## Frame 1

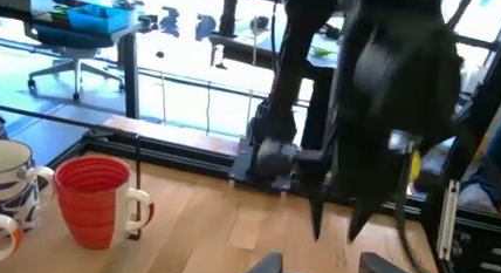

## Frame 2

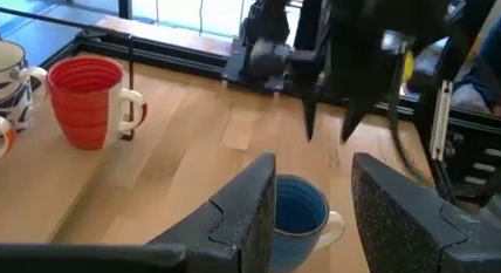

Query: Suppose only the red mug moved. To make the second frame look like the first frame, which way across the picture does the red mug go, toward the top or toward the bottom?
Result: toward the bottom
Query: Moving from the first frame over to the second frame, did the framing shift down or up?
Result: down
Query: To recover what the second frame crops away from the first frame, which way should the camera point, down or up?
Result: up
